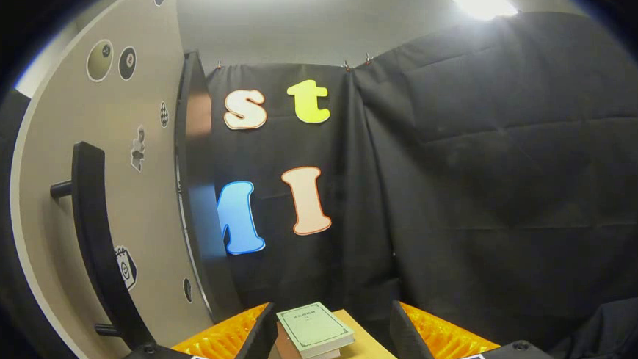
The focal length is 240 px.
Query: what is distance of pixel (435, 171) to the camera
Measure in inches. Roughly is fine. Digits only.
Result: 31
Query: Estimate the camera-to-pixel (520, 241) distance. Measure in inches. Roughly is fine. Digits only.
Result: 19
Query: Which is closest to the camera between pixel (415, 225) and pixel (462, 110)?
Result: pixel (462, 110)
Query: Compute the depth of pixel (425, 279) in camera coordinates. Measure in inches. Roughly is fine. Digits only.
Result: 29
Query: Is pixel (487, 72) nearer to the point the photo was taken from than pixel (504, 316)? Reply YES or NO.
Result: NO
